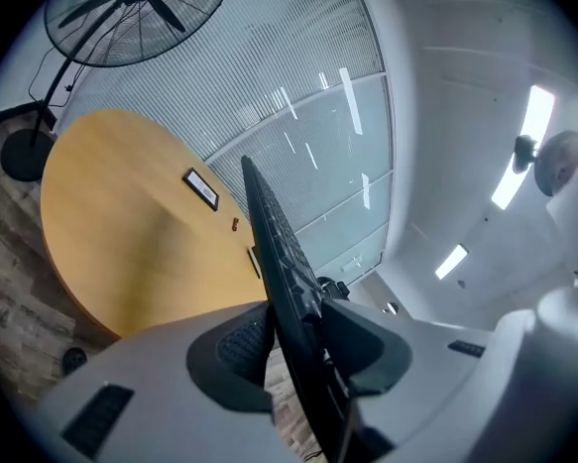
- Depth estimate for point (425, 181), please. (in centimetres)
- 172.9 cm
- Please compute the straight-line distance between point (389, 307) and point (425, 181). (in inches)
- 140.6 in
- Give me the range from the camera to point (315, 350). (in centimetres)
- 8.9 cm
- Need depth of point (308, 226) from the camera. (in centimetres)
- 164.8 cm
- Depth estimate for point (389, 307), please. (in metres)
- 3.520 m
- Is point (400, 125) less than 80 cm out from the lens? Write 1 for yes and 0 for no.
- 0
